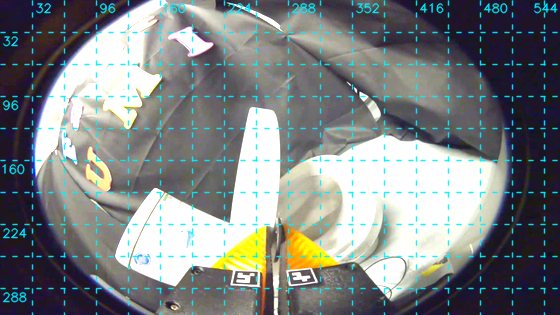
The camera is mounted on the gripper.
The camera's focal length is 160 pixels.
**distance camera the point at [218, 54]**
67 cm

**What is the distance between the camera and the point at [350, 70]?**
56 cm

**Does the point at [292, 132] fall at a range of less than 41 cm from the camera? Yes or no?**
no

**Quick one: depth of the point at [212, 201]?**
104 cm

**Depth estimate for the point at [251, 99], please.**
86 cm

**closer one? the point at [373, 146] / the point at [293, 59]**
the point at [293, 59]

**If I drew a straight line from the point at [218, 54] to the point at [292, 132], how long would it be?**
74 cm

